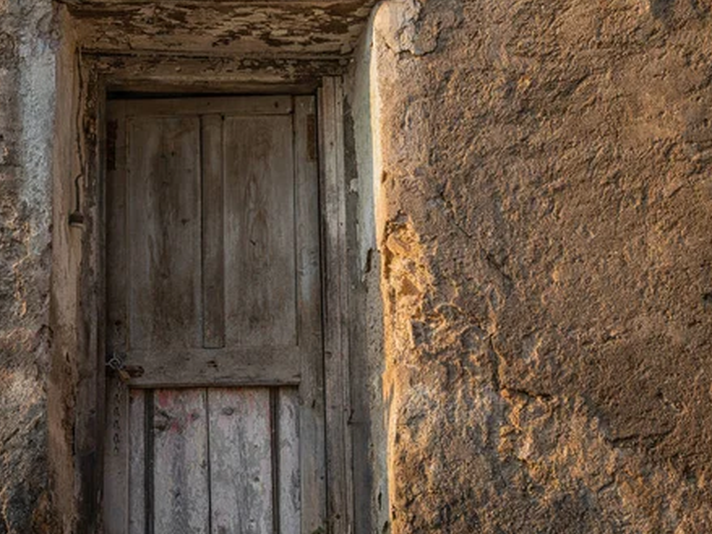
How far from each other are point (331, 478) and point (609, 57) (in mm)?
1584

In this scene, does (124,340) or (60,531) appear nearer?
(60,531)

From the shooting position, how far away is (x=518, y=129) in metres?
3.30

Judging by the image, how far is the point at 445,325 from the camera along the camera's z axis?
3.20m

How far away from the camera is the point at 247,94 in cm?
400

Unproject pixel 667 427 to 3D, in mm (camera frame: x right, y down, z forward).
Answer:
(844, 436, 3160)

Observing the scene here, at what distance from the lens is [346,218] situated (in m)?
3.86

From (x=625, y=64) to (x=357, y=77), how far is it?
87cm

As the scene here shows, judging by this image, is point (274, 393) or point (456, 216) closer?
point (456, 216)

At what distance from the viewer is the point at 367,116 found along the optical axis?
3.60 m

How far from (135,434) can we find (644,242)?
1.74 m

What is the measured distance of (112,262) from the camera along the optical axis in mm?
3868

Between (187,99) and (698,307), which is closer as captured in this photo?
(698,307)

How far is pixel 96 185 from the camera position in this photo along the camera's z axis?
378 centimetres

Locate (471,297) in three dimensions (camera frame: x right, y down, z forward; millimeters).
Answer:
(319, 85, 3213)

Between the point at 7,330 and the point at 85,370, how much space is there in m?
0.54

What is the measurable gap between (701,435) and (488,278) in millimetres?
710

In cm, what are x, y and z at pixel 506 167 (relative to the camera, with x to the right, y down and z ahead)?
(43, -28, 328)

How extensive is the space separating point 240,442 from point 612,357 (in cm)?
129

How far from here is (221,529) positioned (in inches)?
148

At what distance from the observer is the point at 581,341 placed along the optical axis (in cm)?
319
